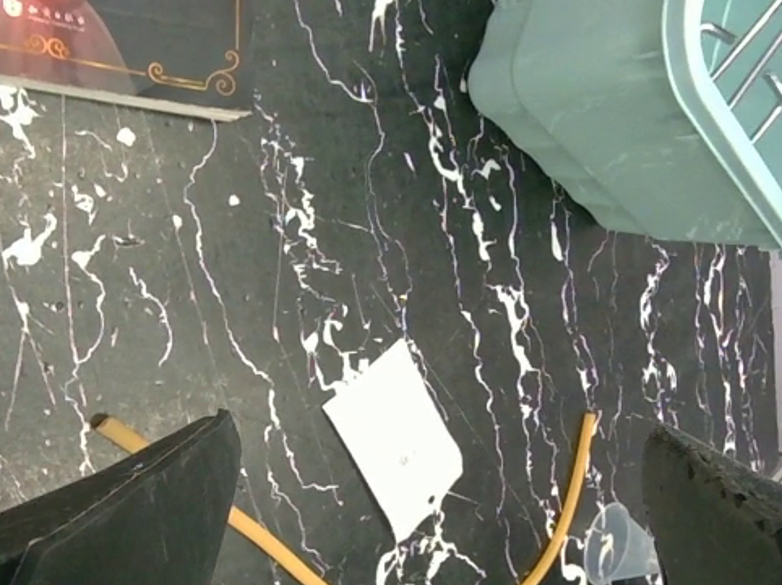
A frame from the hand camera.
Does the dark-covered book fall inside the left half of the frame?
A. yes
B. no
A. yes
In the camera image, with column numbers increasing rightward, does the dark-covered book have a larger or smaller column number than the gripper?
A. larger
B. smaller
B. smaller
